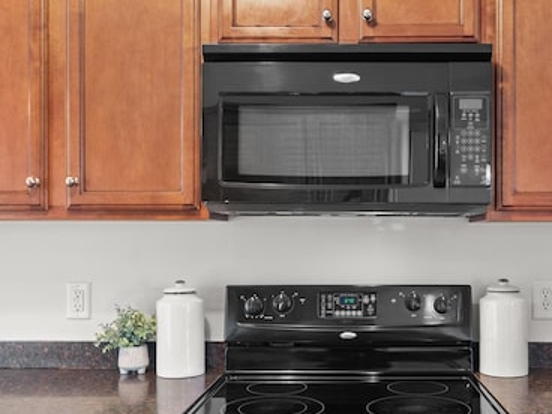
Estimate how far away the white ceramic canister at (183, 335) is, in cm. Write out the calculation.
Edges: (180, 279), (180, 378)
True span ≈ 28.7 cm
Apparent span = 378 - 279 = 99 px
Focal length ≈ 660 px
Depth = focal length · true span / apparent span = 660 · 28.7 / 99 = 191.3 cm
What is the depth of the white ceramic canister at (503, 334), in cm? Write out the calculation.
Edges: (504, 278), (503, 378)
True span ≈ 29.2 cm
Apparent span = √((504 - 503)² + (378 - 278)²) = 100 px
Depth = focal length · true span / apparent span = 660 · 29.2 / 100 = 192.7 cm
